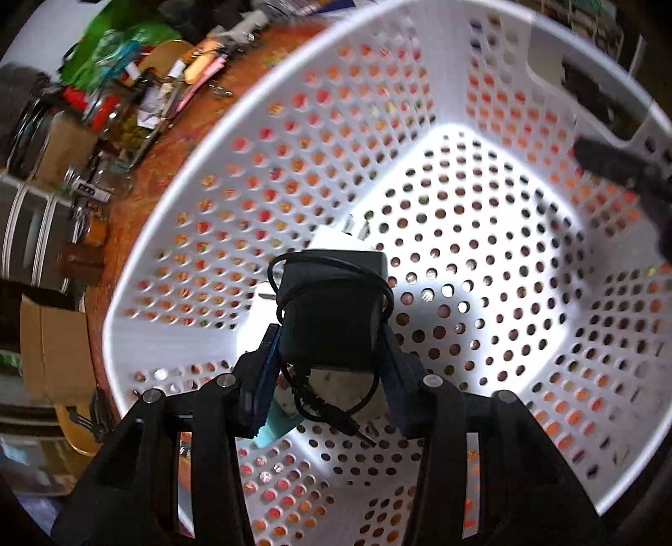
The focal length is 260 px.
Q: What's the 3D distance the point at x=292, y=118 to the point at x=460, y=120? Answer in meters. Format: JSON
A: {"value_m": 0.152}
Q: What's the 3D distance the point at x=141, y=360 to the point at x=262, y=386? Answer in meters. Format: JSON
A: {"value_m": 0.126}
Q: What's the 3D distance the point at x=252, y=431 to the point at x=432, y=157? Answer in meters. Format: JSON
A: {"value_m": 0.228}
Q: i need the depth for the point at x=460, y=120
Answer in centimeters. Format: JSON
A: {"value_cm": 17.5}
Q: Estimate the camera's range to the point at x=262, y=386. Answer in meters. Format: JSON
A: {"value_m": 0.077}
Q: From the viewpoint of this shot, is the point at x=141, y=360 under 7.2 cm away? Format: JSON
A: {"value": false}
